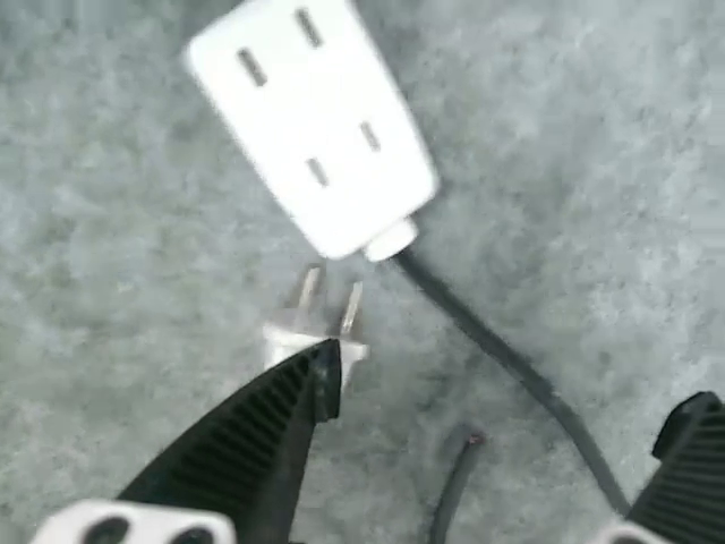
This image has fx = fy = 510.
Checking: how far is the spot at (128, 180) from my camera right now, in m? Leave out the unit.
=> 0.106
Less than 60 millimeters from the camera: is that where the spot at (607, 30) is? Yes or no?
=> No
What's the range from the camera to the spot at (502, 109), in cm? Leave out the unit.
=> 11.7
